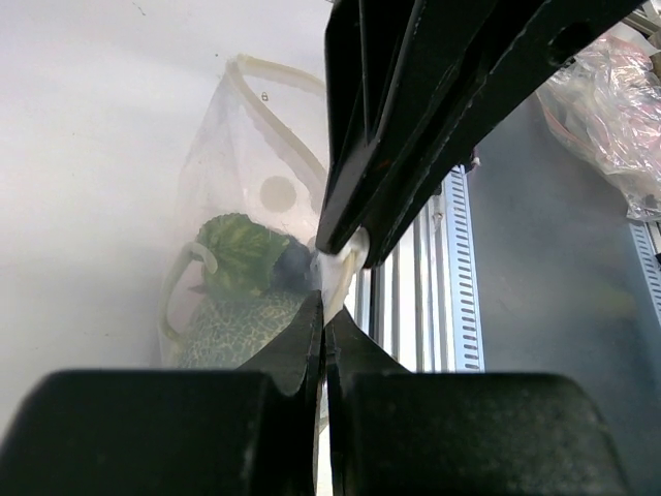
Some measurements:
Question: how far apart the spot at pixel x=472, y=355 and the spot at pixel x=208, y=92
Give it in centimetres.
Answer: Approx. 43.9 cm

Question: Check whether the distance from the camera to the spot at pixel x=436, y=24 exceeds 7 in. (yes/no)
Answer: No

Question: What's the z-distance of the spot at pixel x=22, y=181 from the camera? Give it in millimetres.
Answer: Approx. 365 mm

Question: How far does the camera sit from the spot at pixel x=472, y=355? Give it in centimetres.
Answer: Approx. 45.9 cm

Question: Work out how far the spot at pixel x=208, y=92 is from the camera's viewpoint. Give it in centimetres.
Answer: Approx. 48.2 cm

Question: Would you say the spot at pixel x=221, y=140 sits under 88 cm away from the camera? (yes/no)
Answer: Yes

